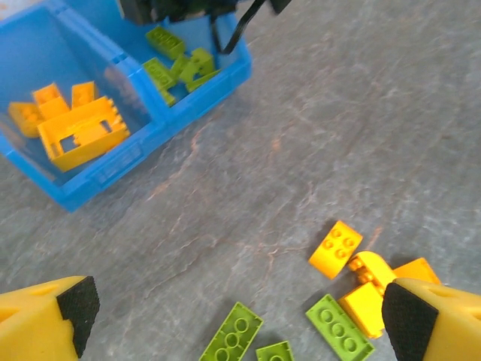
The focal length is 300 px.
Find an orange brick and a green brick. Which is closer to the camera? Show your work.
Orange brick: pixel (336, 249), depth ≈ 32.0 cm
Green brick: pixel (232, 334), depth ≈ 28.3 cm
Comparison: 28.3 < 32.0
Closer: green brick
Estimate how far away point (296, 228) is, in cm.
35.2
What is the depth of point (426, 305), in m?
0.074
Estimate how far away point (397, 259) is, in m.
0.331
